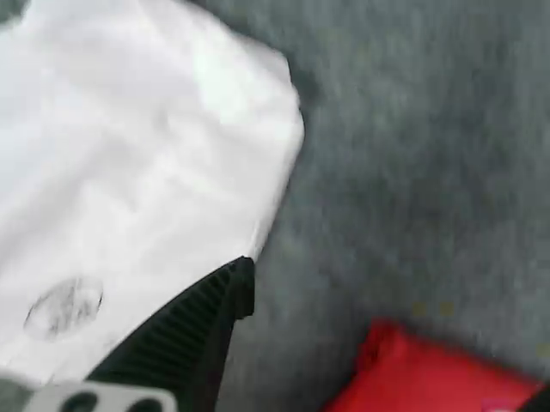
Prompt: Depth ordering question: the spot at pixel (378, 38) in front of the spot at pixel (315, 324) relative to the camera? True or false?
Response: true

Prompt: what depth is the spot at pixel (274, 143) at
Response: 0.181 metres

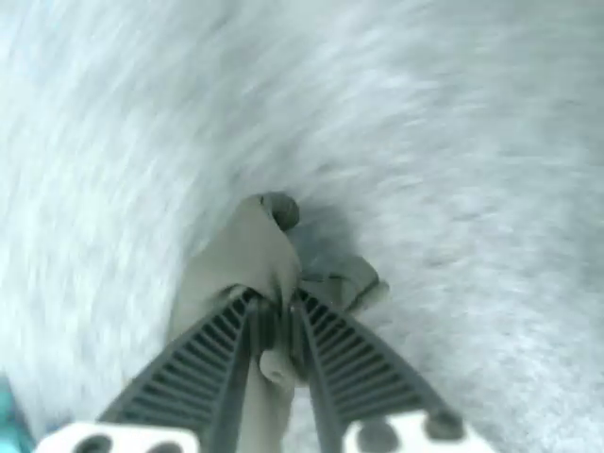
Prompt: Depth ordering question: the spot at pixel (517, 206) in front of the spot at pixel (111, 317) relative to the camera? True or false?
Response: true

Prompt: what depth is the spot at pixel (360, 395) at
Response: 0.086 metres

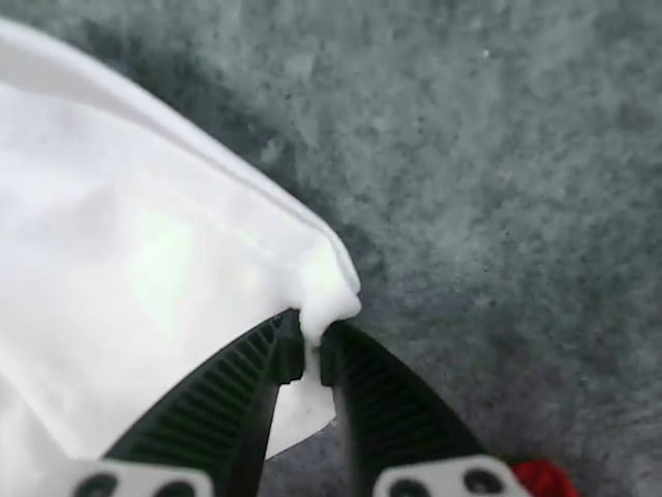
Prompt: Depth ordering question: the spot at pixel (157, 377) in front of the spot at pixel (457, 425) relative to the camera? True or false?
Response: false

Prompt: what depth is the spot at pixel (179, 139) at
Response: 0.098 metres

